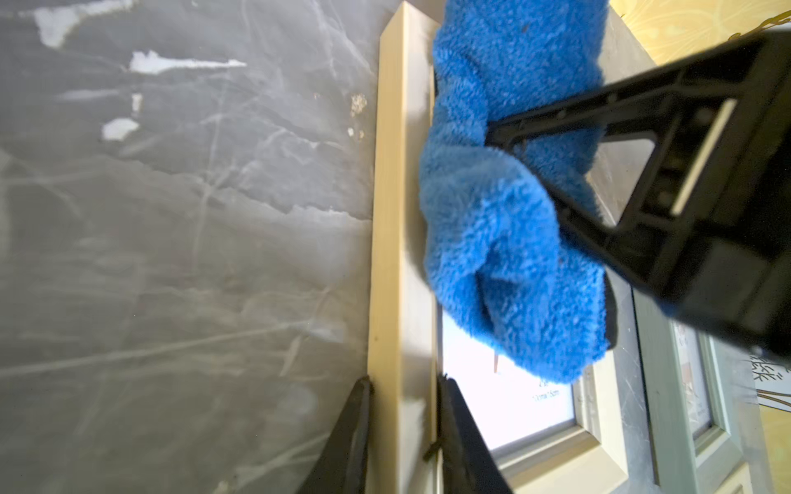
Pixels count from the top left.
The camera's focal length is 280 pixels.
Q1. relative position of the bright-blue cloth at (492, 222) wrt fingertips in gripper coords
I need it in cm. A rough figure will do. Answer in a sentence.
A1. Getting the fingertips onto the bright-blue cloth at (492, 222) requires moving 3 cm to the right, 6 cm up and 1 cm forward.

